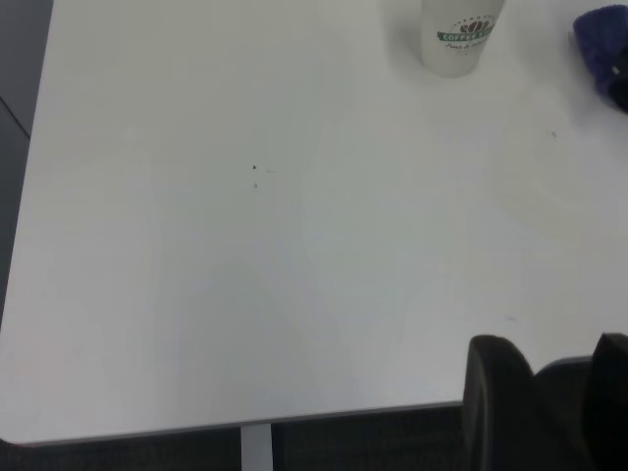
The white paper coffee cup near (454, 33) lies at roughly 56.4 cm from the camera.
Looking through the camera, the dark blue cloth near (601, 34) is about 61.5 cm away.
